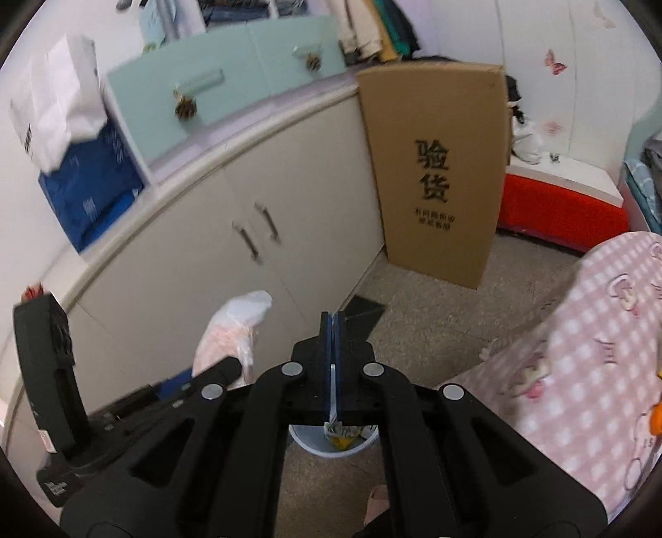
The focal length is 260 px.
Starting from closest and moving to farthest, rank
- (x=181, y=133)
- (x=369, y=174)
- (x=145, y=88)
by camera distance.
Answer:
(x=145, y=88) → (x=181, y=133) → (x=369, y=174)

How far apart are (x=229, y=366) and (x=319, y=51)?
0.855 m

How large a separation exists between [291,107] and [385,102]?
27.3 centimetres

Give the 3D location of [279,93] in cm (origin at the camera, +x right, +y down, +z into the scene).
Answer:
(-14.8, -44.4, 58.9)

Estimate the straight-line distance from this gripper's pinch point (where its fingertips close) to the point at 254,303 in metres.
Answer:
0.092

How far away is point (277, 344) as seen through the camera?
0.715 m

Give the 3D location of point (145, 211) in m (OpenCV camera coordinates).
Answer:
(-0.317, -0.074, 0.342)

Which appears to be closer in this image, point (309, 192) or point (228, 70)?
point (228, 70)

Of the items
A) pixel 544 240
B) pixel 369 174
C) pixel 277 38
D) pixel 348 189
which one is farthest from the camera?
pixel 544 240

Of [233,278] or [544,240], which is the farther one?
[544,240]

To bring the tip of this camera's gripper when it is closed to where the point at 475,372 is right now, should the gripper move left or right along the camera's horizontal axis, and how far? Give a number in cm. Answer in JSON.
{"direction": "right", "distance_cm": 15.4}

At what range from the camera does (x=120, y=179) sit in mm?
403

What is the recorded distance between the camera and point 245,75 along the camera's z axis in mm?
487

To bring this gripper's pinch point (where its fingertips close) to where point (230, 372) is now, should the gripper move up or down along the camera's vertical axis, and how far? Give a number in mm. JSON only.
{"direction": "down", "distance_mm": 42}

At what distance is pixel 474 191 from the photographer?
0.685 metres

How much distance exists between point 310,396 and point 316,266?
71.0 cm

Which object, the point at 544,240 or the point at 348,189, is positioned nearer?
the point at 348,189

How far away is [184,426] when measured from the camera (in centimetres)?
4.9

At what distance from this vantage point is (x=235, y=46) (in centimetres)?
42.5

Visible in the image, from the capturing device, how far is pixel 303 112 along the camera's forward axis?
0.561 meters

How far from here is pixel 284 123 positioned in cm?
52.8

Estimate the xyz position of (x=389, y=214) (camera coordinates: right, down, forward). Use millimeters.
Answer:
(217, -156, 958)

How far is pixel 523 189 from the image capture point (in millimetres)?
851

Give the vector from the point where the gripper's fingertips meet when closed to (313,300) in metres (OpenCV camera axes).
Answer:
(-0.063, 0.110, 0.684)

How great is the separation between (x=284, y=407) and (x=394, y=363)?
0.857 m

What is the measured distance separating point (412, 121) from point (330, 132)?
9.44 inches

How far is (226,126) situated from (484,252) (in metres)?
0.898
